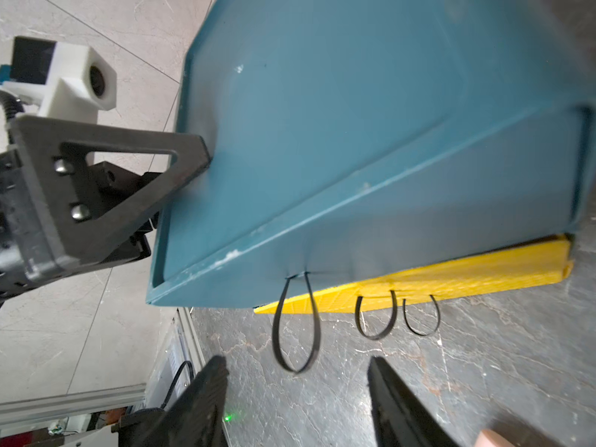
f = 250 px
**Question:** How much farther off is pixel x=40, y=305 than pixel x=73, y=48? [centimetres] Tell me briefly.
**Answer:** Looks like 35.2 cm.

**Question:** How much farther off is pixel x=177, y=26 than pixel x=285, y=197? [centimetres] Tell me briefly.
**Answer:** Looks like 37.4 cm.

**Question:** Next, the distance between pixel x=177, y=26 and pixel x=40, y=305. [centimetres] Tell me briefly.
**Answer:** Close to 57.9 cm.

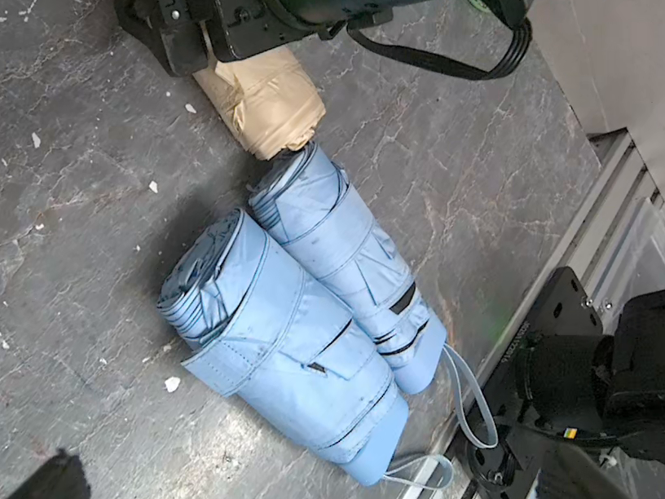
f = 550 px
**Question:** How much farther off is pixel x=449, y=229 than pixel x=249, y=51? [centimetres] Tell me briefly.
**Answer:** Looks like 19.8 cm.

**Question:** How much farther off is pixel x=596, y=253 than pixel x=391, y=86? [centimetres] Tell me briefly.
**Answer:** Looks like 13.4 cm.

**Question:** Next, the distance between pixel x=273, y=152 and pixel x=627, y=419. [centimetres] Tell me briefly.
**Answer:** Close to 25.9 cm.

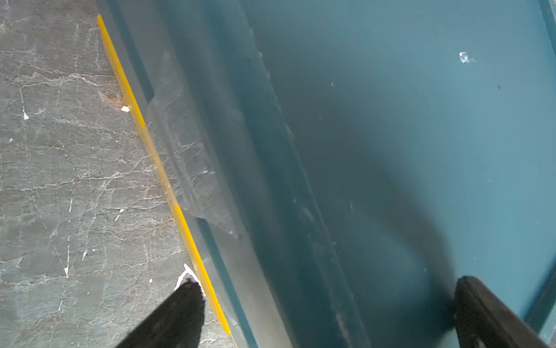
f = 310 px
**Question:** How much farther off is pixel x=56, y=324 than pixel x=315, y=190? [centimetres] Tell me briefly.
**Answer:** Looks like 17.3 cm.

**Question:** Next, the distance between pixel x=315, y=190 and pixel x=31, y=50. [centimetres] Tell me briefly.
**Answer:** Close to 26.0 cm.

